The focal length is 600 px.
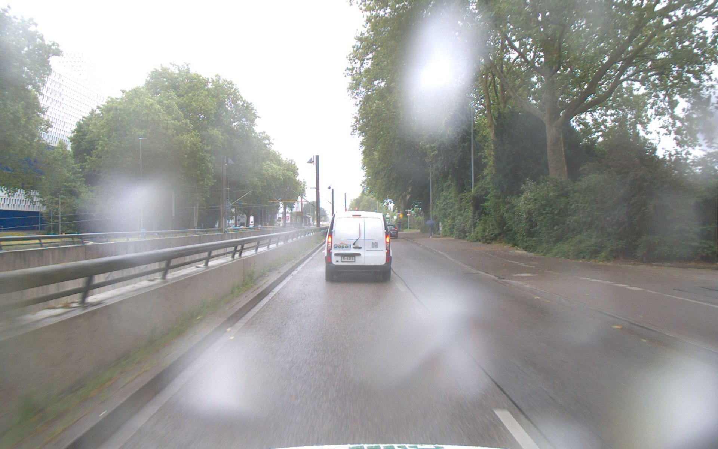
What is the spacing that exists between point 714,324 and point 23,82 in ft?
167

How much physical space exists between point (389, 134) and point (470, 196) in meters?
23.8

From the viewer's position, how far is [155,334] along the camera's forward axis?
6840 mm

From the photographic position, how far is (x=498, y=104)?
4044cm

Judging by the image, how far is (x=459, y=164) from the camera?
4939 cm

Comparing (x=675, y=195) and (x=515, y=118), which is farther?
(x=515, y=118)

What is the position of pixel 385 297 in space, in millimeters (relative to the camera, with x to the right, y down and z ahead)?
(430, 1525, 12625)

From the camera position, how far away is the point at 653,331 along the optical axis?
8.53 meters

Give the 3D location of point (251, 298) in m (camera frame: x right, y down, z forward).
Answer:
(-2.11, 1.37, 11.26)

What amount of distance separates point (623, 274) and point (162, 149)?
58228 millimetres

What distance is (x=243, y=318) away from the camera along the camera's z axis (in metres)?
9.67

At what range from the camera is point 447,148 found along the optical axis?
49.6 metres

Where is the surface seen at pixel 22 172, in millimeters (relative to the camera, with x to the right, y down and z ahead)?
(-36748, -4976, 64729)

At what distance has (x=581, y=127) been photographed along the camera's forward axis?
1459 inches

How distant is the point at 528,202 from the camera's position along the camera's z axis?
1111 inches

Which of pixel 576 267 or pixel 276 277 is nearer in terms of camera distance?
pixel 276 277

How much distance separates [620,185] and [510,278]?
25.9ft

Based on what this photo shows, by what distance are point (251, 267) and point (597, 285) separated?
785 cm

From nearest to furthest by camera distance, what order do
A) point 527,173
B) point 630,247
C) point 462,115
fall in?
point 630,247, point 527,173, point 462,115

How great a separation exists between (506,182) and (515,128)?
2.73 m

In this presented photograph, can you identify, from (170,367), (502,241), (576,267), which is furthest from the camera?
(502,241)

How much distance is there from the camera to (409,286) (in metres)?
15.0

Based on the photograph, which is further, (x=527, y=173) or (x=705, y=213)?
(x=527, y=173)
